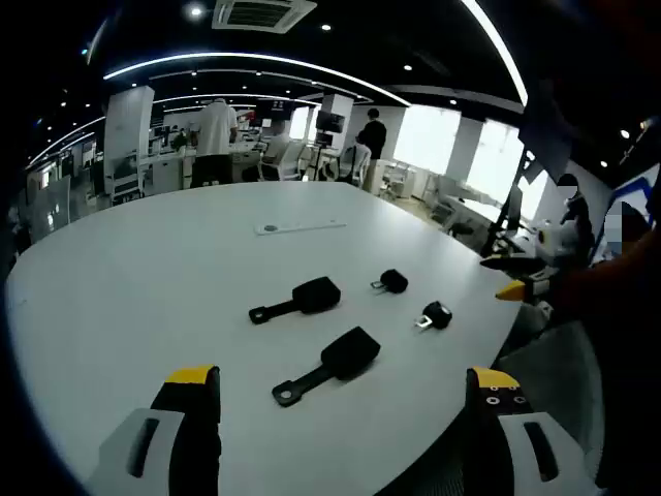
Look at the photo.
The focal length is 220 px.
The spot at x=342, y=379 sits 265 mm from the camera.
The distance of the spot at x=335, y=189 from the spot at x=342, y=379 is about 1091 mm.
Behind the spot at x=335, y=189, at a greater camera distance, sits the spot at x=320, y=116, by 1921 mm.
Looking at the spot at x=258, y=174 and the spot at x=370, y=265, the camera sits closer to the spot at x=370, y=265.
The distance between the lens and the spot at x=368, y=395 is 248 mm.
